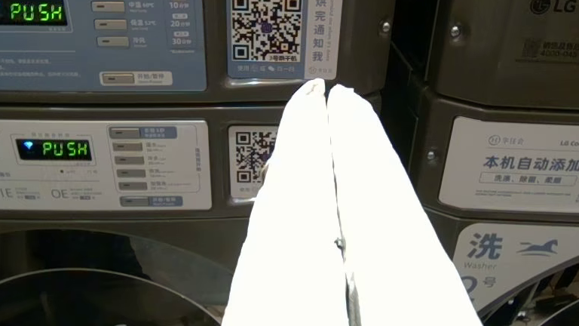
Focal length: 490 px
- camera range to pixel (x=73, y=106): 45.6 cm
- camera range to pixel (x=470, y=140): 50.2 cm
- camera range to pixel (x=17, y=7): 40.4 cm
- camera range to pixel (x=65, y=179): 49.6 cm
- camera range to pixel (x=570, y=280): 60.6 cm
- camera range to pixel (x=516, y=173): 51.7 cm
